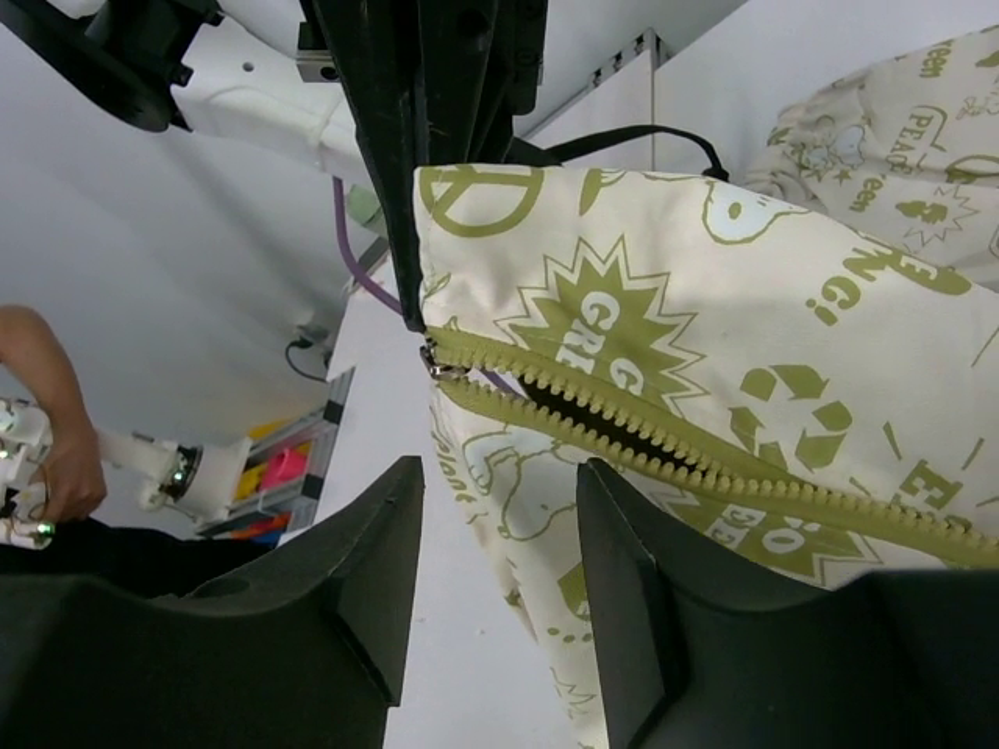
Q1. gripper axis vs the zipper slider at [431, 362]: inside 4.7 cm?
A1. yes

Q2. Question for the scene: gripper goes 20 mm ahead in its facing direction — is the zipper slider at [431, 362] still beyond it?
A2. yes

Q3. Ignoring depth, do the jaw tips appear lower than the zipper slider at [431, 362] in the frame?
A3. yes

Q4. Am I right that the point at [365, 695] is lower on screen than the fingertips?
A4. yes

